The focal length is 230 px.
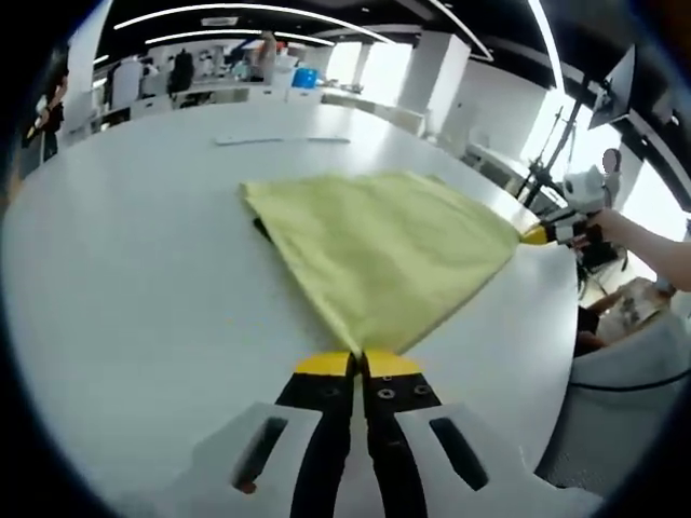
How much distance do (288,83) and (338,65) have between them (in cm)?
381.0

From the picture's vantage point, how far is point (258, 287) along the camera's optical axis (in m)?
0.152

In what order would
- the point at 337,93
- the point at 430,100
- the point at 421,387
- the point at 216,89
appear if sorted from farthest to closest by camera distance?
the point at 430,100 → the point at 337,93 → the point at 216,89 → the point at 421,387

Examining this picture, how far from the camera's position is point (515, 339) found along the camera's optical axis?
0.171m

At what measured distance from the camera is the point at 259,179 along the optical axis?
256 millimetres

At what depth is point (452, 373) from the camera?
13.7 centimetres

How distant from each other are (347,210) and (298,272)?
0.094m

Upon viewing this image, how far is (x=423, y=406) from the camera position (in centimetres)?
6.6

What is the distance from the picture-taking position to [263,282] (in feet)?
0.512

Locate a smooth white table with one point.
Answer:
(130, 281)

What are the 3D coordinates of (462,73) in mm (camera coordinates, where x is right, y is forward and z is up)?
(2011, 2932, 3402)

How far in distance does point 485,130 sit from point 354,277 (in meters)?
4.699

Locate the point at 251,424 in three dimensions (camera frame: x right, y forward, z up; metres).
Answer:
(-0.033, 0.052, -0.053)

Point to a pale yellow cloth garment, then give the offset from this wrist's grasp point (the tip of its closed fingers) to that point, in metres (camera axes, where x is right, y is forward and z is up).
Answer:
[383,254], offset (0.027, 0.072, 0.051)

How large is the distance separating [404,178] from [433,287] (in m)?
0.225

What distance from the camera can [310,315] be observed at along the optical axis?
148mm

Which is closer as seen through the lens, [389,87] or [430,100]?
[430,100]

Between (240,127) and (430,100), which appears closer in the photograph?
(240,127)

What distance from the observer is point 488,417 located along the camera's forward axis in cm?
11.0
